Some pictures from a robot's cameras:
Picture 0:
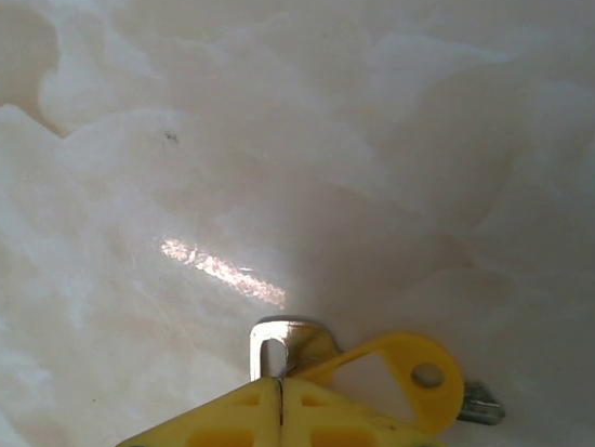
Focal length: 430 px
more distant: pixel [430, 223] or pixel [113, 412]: Pixel [113, 412]
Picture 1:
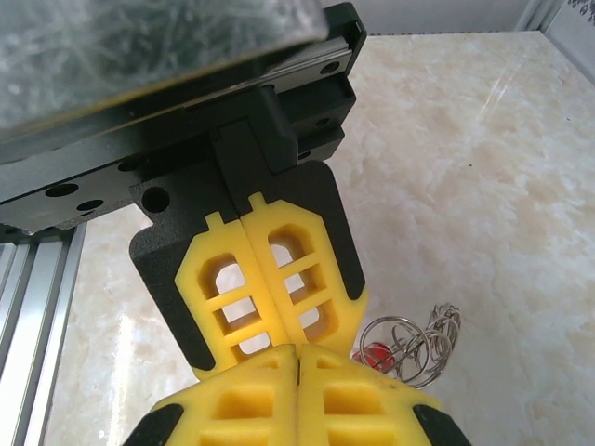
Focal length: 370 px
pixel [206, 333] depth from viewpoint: 3.5 inches
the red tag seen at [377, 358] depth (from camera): 12.1 inches
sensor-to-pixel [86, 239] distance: 14.0 inches
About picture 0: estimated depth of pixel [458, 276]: 3.1 inches
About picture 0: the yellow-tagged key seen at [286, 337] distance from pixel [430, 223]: 1.6 inches
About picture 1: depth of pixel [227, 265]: 3.8 inches
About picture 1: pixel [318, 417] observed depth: 2.4 inches
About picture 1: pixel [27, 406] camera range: 10.7 inches
